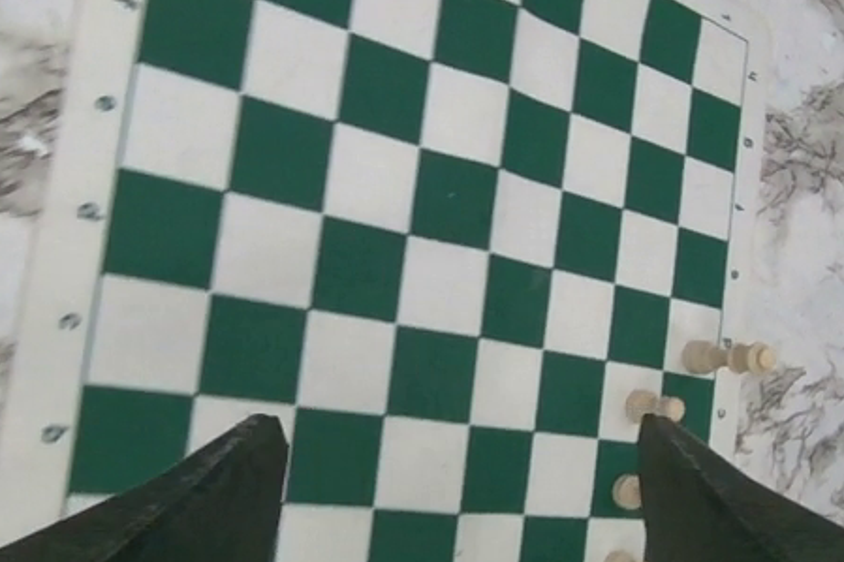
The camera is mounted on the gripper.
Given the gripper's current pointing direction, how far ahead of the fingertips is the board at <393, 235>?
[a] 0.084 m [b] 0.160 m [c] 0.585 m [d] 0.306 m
b
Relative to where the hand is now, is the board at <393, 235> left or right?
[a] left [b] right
a
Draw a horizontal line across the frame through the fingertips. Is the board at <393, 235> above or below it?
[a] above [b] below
a
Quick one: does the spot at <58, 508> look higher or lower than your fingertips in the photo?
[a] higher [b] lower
b
